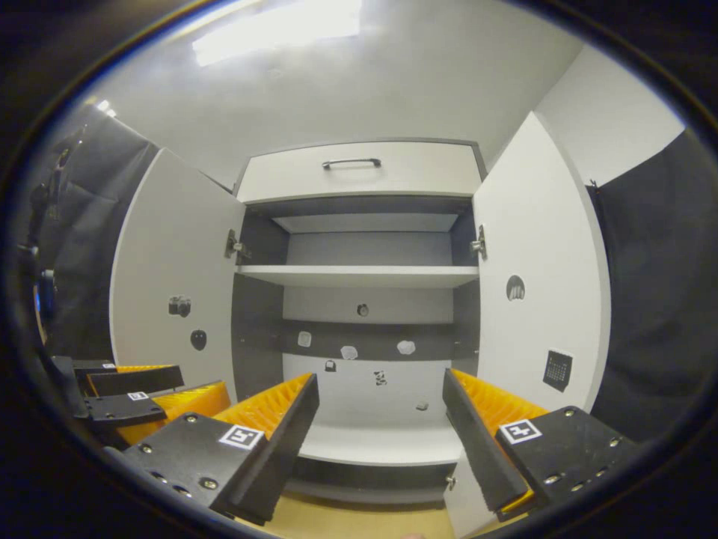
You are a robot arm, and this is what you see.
Could you estimate how far the spot at (351, 163) is from the camera? Give it in cm. -> 45.2
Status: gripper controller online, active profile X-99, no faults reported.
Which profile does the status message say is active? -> X-99
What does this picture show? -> A fisheye view of an open white and grey cabinet with a closed drawer on top and small stickers on its doors and back, with black and orange gripper fingers in the foreground.
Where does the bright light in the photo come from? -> A light at the top
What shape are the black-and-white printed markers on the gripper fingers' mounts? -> Square
